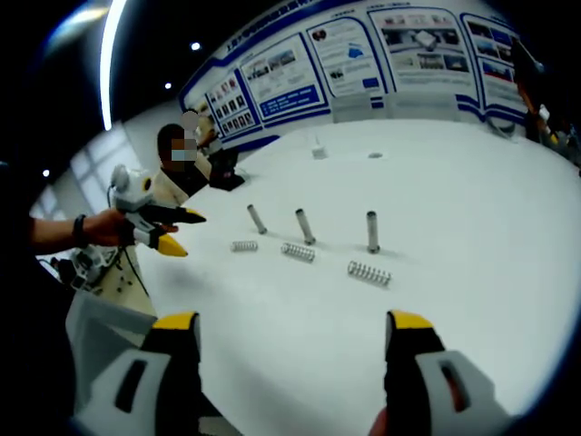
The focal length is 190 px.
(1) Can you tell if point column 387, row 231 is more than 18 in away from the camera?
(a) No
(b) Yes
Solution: a
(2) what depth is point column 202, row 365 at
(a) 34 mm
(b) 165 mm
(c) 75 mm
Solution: b
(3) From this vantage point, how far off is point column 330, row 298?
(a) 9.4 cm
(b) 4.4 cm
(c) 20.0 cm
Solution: c
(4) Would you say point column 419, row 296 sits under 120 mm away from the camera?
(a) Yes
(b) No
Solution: b
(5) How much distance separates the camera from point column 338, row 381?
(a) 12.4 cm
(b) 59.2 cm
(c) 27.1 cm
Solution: a
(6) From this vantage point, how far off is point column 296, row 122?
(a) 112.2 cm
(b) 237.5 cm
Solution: b
